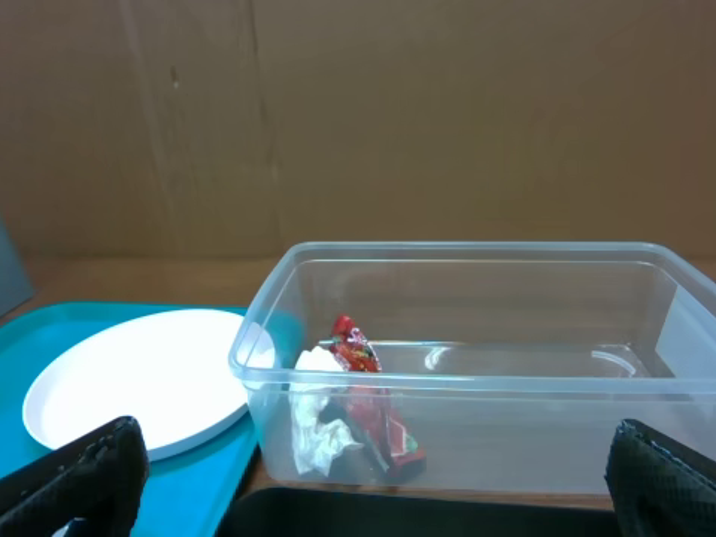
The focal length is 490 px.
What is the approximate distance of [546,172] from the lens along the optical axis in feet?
1.834

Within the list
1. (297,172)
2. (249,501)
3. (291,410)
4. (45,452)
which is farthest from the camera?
(297,172)

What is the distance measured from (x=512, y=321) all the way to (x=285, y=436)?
0.228 m

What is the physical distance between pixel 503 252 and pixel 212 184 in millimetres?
381

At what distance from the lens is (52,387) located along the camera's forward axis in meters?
0.386

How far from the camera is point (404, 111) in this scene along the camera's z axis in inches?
21.53

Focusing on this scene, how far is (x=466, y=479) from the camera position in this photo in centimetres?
29.3

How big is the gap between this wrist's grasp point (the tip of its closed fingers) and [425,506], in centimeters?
17.5

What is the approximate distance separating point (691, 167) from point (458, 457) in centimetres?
47.0

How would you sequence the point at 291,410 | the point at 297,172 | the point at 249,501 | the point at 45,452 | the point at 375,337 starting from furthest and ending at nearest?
1. the point at 297,172
2. the point at 375,337
3. the point at 45,452
4. the point at 291,410
5. the point at 249,501

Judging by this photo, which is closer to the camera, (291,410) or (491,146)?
(291,410)

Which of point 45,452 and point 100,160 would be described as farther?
point 100,160

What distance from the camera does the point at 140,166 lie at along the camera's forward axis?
24.04 inches

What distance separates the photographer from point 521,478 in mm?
287

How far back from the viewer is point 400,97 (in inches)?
21.29

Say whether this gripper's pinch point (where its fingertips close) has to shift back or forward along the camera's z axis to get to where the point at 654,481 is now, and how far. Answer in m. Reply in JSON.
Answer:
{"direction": "back", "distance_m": 0.017}

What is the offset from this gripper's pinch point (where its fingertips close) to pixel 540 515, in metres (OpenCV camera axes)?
(0.086, 0.086, 0.137)

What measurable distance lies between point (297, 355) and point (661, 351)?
0.947 ft

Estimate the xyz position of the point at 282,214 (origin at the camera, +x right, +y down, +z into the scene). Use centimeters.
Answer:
(-9.5, -6.9, 61.9)

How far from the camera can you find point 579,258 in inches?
15.53

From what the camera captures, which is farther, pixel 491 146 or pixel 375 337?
pixel 491 146

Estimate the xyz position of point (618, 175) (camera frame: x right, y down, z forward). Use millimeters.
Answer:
(304, -109, 551)

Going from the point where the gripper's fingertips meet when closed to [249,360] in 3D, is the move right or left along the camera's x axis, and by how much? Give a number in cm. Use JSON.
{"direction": "left", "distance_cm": 6.7}

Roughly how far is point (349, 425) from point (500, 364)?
7.27 inches

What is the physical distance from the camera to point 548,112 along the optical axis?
0.529 m

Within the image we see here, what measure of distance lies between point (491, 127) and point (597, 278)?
0.228 m

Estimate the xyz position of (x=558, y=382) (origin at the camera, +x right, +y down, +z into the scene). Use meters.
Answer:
(0.103, 0.058, 0.244)
